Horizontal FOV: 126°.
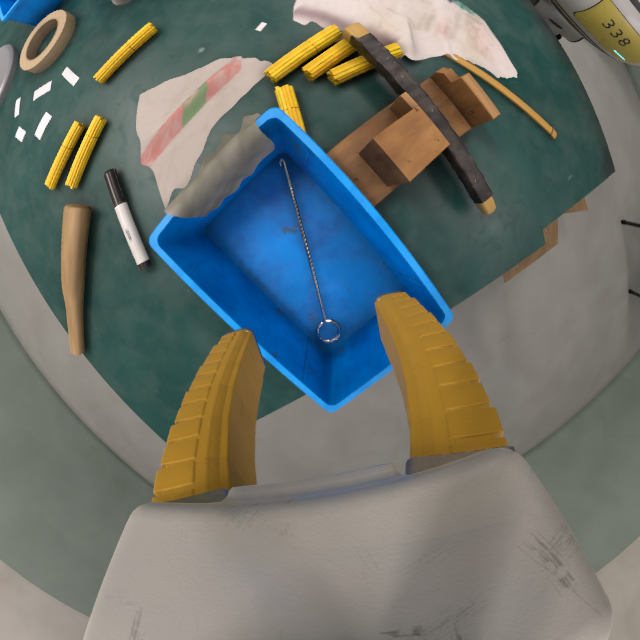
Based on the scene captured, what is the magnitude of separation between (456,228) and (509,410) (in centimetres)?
162.1

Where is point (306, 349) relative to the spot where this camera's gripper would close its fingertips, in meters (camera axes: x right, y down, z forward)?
(-0.014, 0.024, 0.153)

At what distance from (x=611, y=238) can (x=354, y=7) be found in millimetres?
1873

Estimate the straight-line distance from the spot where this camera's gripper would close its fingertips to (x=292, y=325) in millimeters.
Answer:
168

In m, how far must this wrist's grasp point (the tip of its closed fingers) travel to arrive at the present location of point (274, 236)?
0.175

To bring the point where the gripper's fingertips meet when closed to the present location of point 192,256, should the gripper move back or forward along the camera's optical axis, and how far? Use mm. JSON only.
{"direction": "forward", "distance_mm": 80}

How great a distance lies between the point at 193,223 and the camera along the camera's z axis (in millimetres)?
257

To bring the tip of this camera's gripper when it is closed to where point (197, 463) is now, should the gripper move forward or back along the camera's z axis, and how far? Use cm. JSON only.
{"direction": "back", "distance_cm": 9.7}

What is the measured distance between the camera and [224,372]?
0.396 ft

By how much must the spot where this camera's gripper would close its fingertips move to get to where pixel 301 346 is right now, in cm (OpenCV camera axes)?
(-1.9, 2.0, 14.8)

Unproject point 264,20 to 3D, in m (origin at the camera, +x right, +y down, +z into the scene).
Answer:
(-0.064, -0.348, 0.204)

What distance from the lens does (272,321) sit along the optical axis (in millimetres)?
299

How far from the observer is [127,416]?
4.417 ft

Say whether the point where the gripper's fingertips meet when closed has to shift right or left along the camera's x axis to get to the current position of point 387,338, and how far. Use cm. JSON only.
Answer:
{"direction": "right", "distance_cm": 3.4}

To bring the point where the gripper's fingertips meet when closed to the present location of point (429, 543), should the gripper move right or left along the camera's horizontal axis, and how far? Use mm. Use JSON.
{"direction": "right", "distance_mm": 17}

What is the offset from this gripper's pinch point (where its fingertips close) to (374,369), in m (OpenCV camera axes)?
(0.054, 0.039, 0.107)

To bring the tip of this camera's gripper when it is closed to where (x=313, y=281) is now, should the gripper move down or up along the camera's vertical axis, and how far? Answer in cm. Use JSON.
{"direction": "up", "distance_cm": 5.2}

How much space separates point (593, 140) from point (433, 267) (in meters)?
0.381

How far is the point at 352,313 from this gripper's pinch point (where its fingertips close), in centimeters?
17.8

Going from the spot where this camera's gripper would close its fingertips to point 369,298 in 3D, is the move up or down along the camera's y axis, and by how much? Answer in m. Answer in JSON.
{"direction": "up", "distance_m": 0.034}
